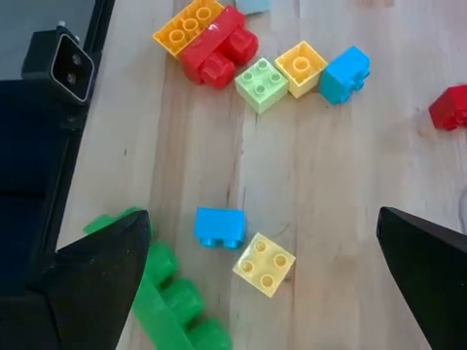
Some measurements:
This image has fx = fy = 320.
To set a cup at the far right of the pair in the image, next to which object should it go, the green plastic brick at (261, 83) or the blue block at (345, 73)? the blue block
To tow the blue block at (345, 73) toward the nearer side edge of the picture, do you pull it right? yes
